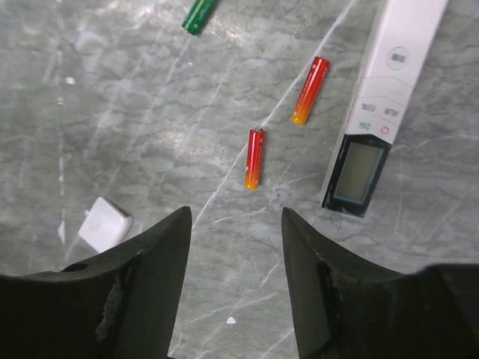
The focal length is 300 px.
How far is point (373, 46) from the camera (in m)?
0.16
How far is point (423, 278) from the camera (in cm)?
3.4
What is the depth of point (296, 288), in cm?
10.1
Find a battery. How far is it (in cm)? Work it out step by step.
Location: (319, 66)
Edges: (296, 122), (323, 58)
Apparent size = √((323 − 296)² + (122 − 58)²) = 69 px
True size ≈ 4.2 cm
Depth = focal length × true size / apparent size = 300 × 4.2 / 69 = 18.3 cm
